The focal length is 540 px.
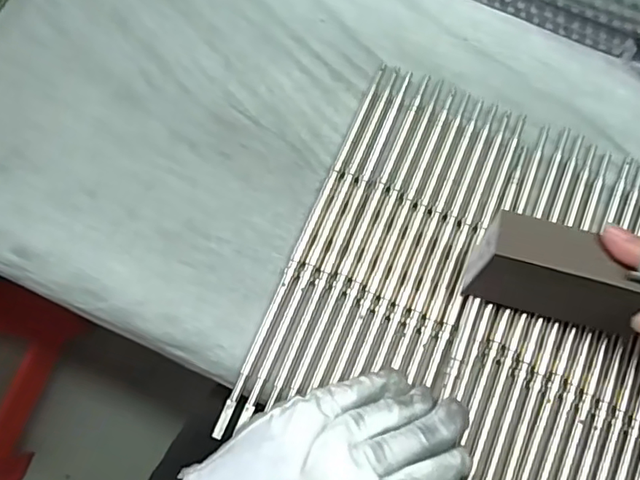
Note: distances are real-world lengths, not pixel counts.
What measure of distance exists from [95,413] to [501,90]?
1122 mm

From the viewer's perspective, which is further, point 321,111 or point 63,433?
point 63,433

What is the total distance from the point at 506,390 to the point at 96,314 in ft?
0.834

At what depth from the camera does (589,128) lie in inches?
14.53

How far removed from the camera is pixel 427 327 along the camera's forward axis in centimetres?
32.8

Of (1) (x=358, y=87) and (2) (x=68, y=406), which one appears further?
(2) (x=68, y=406)

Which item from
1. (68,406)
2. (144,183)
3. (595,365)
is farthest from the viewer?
(68,406)

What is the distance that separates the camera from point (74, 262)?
337 mm

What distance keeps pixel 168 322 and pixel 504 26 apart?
0.311 m

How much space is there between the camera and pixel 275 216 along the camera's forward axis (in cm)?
35.3

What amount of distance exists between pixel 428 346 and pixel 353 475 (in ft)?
0.314

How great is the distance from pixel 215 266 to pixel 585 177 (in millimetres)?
248

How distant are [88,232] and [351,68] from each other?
0.208m

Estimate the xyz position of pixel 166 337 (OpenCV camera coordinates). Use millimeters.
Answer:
(-94, 59, 332)

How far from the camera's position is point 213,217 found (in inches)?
13.79

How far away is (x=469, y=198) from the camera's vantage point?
0.352 meters

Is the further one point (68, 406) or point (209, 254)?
point (68, 406)

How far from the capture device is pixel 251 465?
267mm

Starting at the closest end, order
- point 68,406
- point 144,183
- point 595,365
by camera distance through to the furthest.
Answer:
point 595,365
point 144,183
point 68,406

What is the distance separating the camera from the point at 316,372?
32.2cm

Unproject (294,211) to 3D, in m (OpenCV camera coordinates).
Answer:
(-0.016, -0.019, 0.354)

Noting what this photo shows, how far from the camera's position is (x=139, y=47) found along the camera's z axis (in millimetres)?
385

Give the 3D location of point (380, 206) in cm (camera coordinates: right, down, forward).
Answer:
(3.9, -2.2, 35.0)
